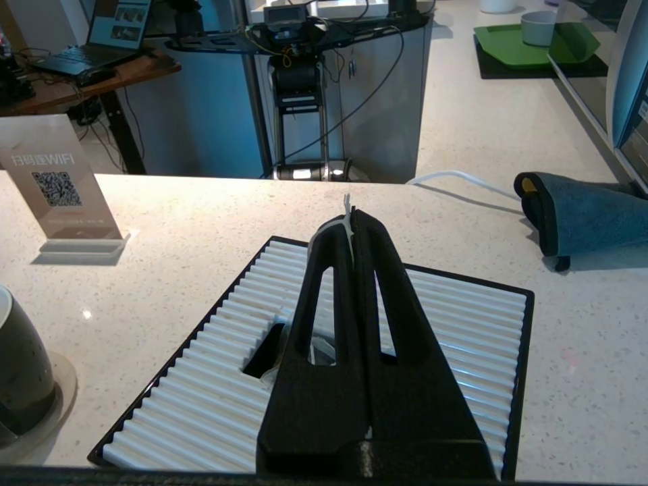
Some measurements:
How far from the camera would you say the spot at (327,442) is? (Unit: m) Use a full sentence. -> The z-distance from the camera to the spot at (327,442) is 0.068 m.
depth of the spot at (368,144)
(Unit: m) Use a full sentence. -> The spot at (368,144) is at a depth of 1.621 m.
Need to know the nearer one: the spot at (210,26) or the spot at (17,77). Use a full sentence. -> Of the spot at (210,26) and the spot at (17,77), the one in front from the camera's view is the spot at (17,77).
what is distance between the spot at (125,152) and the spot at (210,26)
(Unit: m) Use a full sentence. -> The spot at (210,26) lies at a distance from the spot at (125,152) of about 0.510 m.
